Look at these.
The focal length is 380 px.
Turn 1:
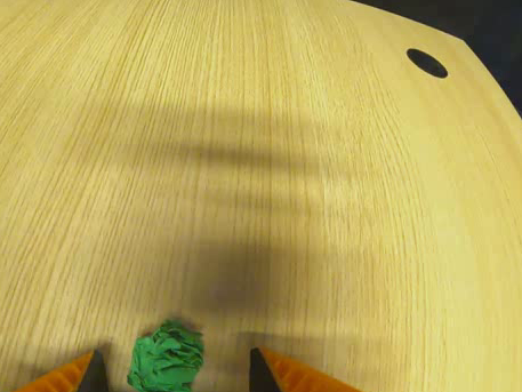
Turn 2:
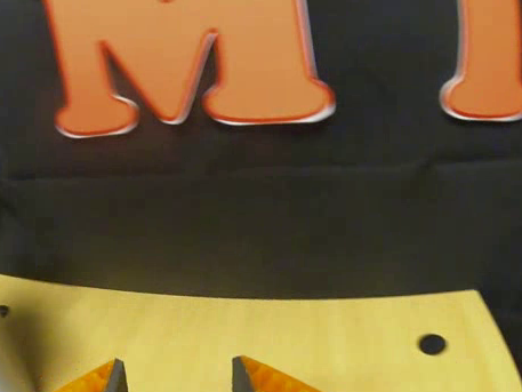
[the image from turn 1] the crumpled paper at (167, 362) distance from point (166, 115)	18 cm
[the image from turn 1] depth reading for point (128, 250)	19 cm
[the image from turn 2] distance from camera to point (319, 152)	47 cm
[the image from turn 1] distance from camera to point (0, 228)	17 cm
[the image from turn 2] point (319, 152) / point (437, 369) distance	42 cm
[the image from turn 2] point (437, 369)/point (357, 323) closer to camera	point (437, 369)
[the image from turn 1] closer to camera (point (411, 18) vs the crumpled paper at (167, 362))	the crumpled paper at (167, 362)
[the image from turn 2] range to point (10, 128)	46 cm
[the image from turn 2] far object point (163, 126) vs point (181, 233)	point (181, 233)
